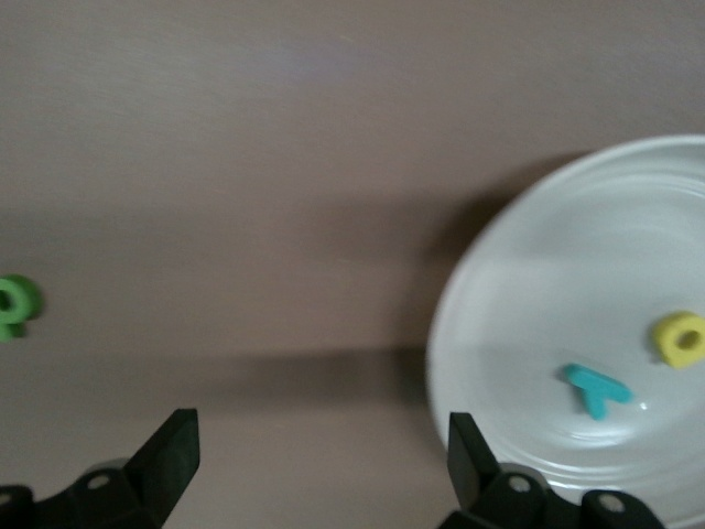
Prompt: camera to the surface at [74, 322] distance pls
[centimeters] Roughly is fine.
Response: 22

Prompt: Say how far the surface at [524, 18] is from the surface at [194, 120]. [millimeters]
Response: 151

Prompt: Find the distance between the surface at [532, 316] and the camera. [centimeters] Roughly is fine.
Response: 21

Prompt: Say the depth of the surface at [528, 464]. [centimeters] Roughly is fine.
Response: 23

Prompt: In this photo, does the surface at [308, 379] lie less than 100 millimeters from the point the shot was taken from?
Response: No.

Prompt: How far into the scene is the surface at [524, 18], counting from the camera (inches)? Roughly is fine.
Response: 7

